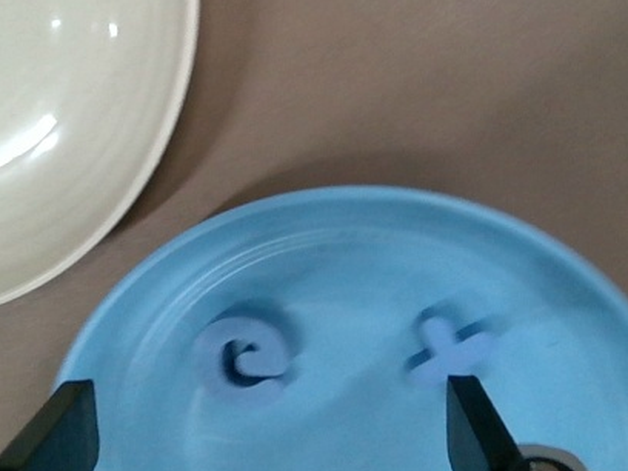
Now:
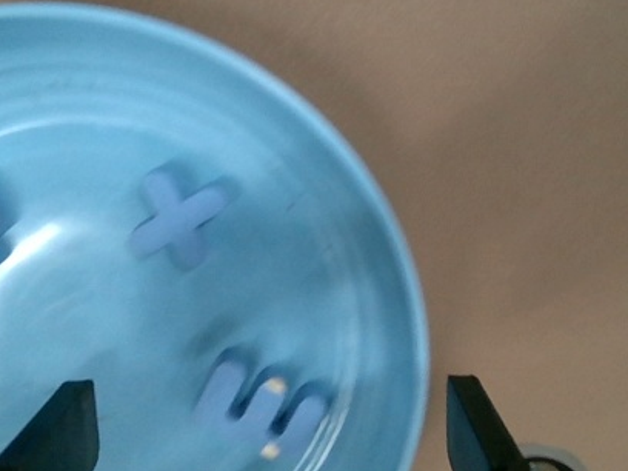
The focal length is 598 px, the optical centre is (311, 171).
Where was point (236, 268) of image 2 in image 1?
[499, 395]
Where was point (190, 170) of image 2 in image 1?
[460, 308]
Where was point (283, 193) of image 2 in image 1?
[550, 331]
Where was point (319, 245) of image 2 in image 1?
[583, 379]
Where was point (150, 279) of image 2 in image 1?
[418, 403]
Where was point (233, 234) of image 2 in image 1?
[498, 366]
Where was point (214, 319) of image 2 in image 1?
hidden
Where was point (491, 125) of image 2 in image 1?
out of view
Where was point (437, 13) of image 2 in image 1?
out of view
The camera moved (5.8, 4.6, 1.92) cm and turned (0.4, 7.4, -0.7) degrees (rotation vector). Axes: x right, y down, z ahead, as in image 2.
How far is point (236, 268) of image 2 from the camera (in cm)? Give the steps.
Match in image 1: (499, 395)
Lens distortion: small
With the camera's turn undone = (499, 395) rotated by (-0.4, -7.4, 0.7) degrees = (415, 395)
Shift in x = 415 - 236 = 179 px
Pixels from centre = 415 - 311 = 104 px
Depth = (focal length · move right - pixels from centre · move ahead) / shift = (598 · 5.8 - 104 · 1.92) / 179 = (3468.4 - 199.68) / 179 = 3268.72 / 179 = 18.3 cm
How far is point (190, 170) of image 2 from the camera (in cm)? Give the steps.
Match in image 1: (460, 308)
Lens distortion: small
With the camera's turn undone = (460, 308) rotated by (-0.4, -7.4, 0.7) degrees = (379, 310)
Shift in x = 379 - 190 = 189 px
Pixels from centre = 379 - 311 = 68 px
Depth = (focal length · move right - pixels from centre · move ahead) / shift = (598 · 5.8 - 68 · 1.92) / 189 = (3468.4 - 130.56) / 189 = 3337.84 / 189 = 17.7 cm
